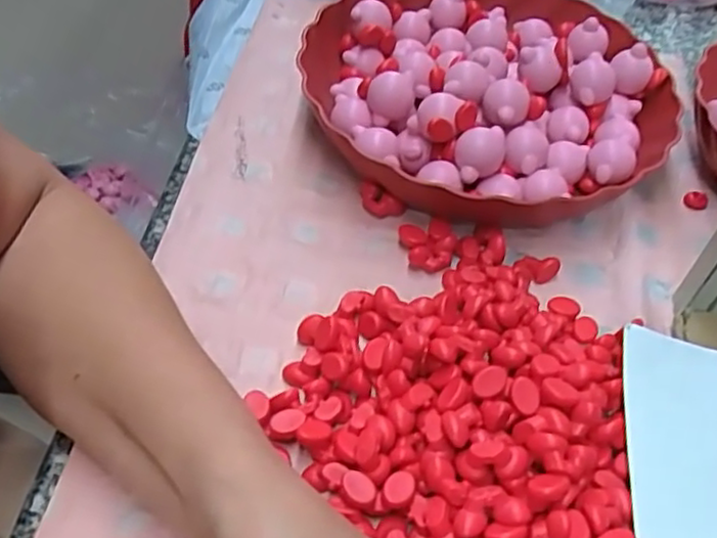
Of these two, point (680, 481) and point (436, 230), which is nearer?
point (680, 481)

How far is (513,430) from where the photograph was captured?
1.010 feet

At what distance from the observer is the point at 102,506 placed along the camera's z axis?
0.305 m

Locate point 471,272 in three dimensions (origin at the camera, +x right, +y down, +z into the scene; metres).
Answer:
(0.063, 0.002, 0.386)

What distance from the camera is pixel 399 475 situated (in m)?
0.302

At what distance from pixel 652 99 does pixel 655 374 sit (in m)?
0.216

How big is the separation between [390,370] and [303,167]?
172 mm

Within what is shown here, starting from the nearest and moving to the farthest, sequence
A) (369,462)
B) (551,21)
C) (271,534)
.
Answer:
(271,534) → (369,462) → (551,21)

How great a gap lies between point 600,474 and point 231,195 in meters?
0.262

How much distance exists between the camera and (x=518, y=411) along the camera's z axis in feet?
1.028

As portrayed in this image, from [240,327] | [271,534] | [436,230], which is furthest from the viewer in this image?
[436,230]

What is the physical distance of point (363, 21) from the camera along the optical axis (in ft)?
1.566

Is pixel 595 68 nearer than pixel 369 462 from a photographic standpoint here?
No

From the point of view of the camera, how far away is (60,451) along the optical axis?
12.61 inches

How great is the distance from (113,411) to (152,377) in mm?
22

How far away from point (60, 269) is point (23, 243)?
2.5 cm

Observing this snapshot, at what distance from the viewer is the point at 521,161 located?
0.414 metres

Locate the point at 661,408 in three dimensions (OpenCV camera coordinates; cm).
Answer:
(14.4, 6.6, 32.2)

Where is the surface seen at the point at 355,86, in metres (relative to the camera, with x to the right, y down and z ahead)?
(-0.002, -0.120, 0.455)

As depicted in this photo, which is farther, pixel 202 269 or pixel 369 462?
pixel 202 269

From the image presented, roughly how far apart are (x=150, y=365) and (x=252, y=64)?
313mm

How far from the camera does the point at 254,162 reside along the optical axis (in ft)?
1.470

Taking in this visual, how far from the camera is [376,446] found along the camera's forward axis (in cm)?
30.1
